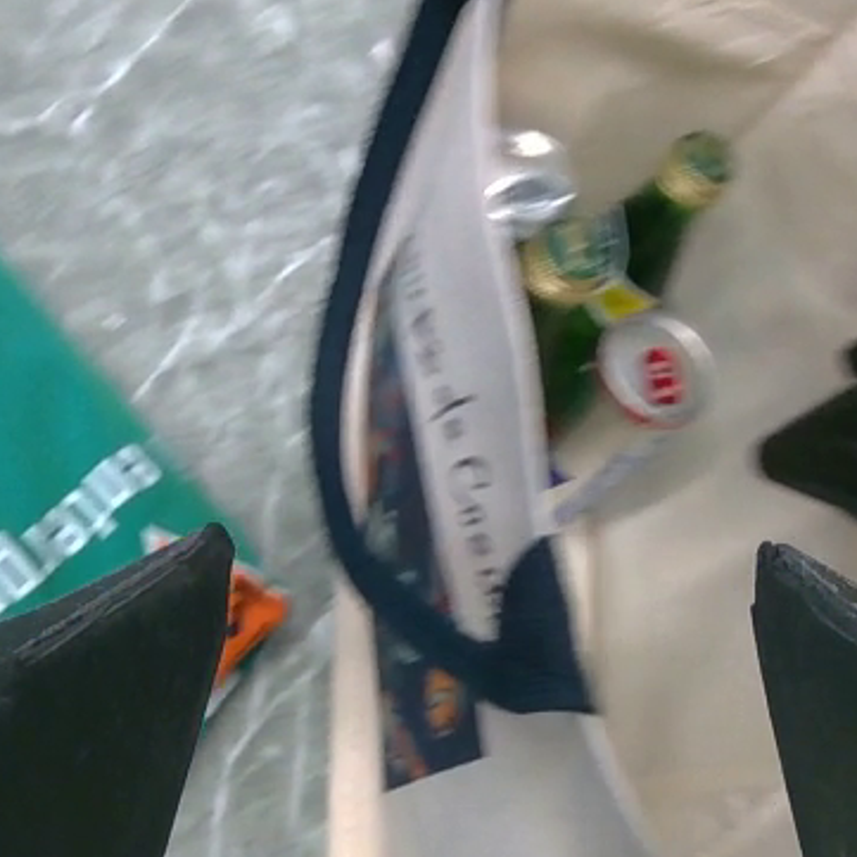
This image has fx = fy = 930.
Prompt: how far left-right is the bag seen at (x=559, y=803) relative to the hand
Give it in millimeters. Spell it out.
Response: Fourteen millimetres to the right.

Prompt: Estimate the left/right move needed to align the gripper with the silver beverage can seen at (x=532, y=191). Give it in millimeters. Spell it out.
Response: Five millimetres to the right.

Prompt: Suppose you drive the end effector forward by 380 millimetres. Would you still come up short of the silver beverage can seen at (x=532, y=191)?
Response: Nope.

